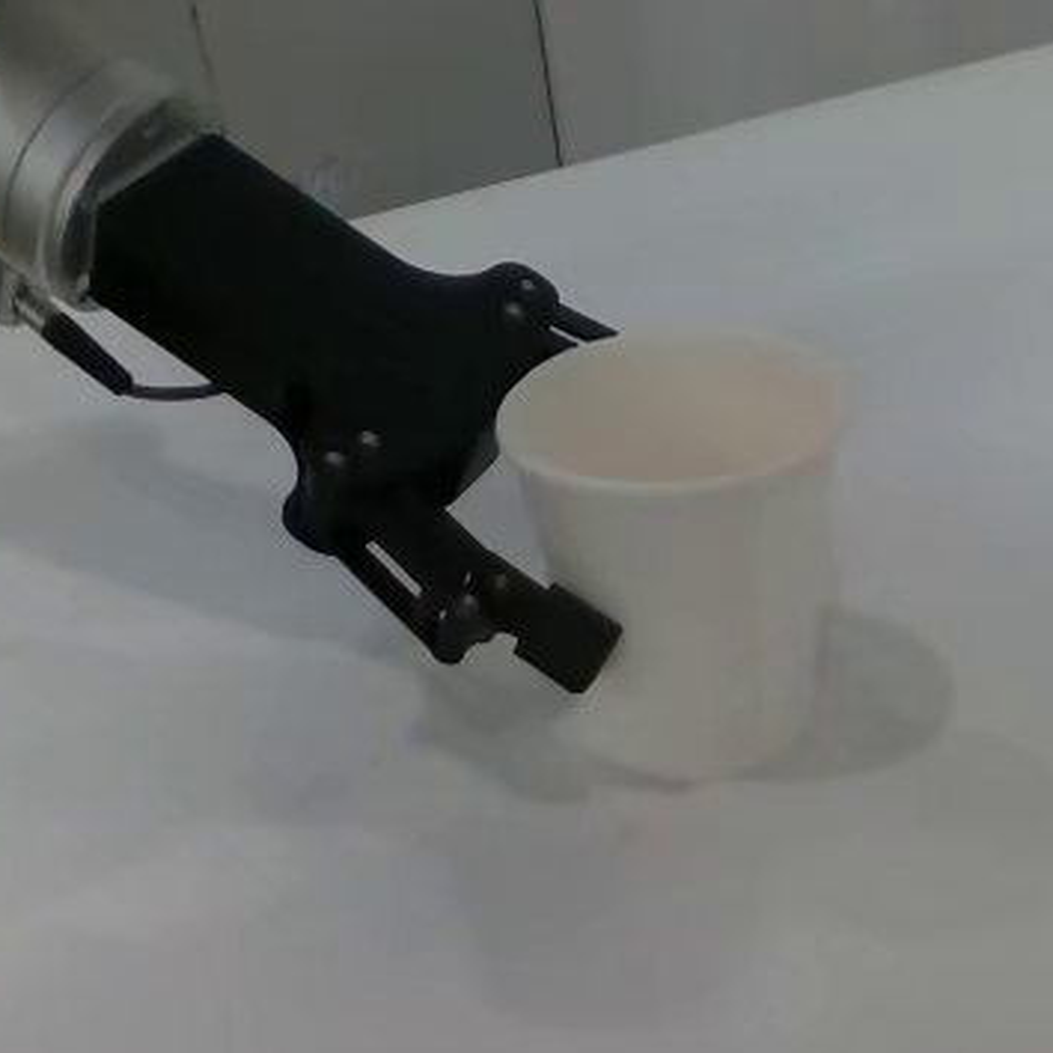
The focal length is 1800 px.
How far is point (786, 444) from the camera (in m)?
0.37
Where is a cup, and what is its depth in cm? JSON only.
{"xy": [685, 548], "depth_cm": 35.5}
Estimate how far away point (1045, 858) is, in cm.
37.1
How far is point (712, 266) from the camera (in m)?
0.63
